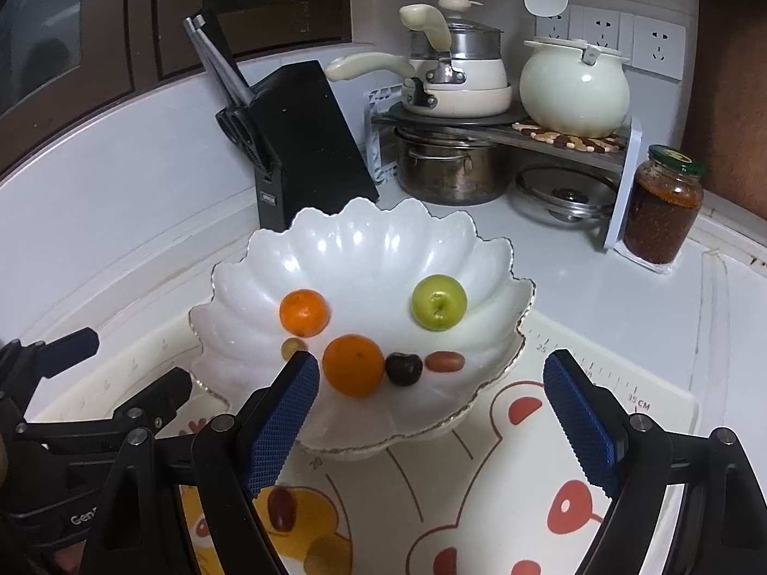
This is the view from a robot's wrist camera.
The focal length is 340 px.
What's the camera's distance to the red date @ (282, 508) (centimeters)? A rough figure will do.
17 centimeters
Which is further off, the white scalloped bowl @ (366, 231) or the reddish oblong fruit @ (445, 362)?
The white scalloped bowl
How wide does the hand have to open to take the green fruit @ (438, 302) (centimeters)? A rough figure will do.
5 centimeters
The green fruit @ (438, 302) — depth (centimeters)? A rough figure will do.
28 centimeters
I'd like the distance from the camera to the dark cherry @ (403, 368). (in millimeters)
242 millimeters
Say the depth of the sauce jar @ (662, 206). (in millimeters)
336 millimeters
